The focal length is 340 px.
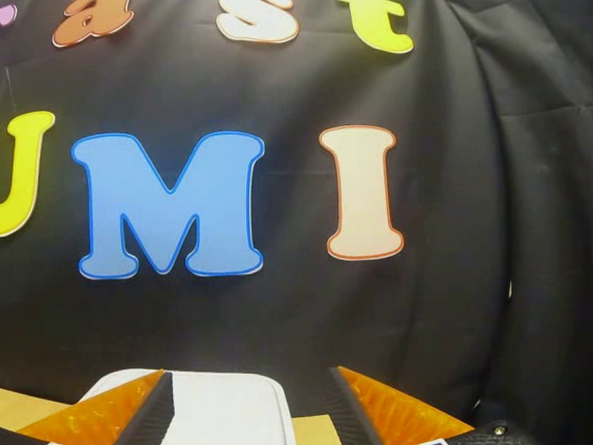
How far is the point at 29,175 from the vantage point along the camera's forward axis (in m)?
0.49

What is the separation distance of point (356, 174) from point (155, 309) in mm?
479

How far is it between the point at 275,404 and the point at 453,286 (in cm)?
55.1

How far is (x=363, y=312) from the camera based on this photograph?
64.7 centimetres

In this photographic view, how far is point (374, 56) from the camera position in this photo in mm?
654

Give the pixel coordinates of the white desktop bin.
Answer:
(227, 440)

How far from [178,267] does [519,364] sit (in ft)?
2.67

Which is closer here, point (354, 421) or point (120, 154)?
point (354, 421)

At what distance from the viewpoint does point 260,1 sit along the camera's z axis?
59.9 cm

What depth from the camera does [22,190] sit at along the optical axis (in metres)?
0.49

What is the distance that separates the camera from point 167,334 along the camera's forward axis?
1.819 feet

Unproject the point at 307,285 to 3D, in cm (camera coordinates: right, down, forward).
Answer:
(2.3, 13.3, 61.7)

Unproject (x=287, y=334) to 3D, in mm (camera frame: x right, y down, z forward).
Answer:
(-14, 244, 609)

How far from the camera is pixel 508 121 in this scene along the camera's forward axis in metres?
0.69

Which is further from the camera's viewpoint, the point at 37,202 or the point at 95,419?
the point at 37,202

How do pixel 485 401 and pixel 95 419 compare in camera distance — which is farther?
pixel 485 401

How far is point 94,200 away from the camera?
0.52 m

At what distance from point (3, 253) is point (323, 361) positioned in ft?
2.33
